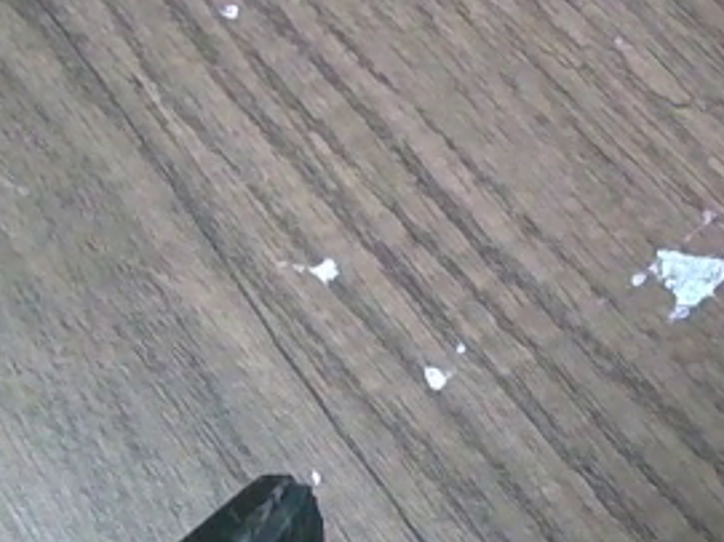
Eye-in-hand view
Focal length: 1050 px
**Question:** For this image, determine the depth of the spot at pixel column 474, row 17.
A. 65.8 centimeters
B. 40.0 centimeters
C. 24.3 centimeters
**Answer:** C. 24.3 centimeters

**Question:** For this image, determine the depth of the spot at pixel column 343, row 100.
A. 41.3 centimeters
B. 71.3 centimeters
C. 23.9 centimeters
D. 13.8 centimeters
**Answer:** C. 23.9 centimeters

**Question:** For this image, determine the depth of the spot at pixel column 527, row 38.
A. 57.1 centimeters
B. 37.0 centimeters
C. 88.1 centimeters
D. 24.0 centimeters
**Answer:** D. 24.0 centimeters

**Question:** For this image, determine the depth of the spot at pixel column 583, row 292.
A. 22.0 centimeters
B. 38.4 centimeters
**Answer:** A. 22.0 centimeters

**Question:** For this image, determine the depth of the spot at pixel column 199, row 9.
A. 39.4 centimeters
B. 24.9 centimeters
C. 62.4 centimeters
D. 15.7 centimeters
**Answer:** B. 24.9 centimeters

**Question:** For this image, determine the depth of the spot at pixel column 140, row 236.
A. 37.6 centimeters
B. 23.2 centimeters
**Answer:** B. 23.2 centimeters

